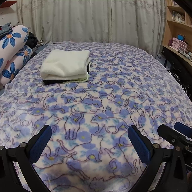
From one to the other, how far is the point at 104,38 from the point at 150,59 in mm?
756

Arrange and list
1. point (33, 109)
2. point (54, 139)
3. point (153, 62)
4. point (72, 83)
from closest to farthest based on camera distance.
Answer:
1. point (54, 139)
2. point (33, 109)
3. point (72, 83)
4. point (153, 62)

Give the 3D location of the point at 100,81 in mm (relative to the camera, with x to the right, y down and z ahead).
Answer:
(27, -81, 502)

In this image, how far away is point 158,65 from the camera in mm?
775

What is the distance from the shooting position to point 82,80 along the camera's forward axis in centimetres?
49.4

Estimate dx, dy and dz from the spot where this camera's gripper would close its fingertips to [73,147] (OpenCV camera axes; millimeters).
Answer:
(-55, 111, 107)

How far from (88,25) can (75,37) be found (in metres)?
0.288

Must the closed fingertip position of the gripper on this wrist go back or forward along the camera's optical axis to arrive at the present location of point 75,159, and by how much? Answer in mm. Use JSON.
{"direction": "forward", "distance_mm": 76}

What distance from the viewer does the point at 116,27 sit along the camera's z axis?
106.6cm

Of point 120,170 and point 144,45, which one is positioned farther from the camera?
point 144,45

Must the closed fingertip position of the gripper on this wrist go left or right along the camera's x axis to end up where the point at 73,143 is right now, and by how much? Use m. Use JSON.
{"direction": "left", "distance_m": 0.057}

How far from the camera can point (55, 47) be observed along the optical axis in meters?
0.923

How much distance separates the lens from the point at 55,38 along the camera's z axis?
1132 millimetres

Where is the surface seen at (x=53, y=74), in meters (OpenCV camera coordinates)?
(-0.223, -0.118, 0.441)

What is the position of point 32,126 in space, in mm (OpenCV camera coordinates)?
(-236, 114, 268)

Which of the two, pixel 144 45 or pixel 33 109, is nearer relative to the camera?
pixel 33 109

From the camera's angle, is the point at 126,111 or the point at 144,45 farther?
the point at 144,45

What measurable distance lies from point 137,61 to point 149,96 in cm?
46.4

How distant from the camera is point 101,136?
27.6 cm

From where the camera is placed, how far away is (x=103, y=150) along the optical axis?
234mm

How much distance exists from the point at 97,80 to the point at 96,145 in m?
0.354

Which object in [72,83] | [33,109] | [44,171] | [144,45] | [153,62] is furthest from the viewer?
[144,45]

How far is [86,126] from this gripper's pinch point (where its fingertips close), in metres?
0.184

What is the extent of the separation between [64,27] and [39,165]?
5.110 feet

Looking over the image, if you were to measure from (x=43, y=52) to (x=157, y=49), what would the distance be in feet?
5.510

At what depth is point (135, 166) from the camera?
187mm

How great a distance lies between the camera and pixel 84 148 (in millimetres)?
238
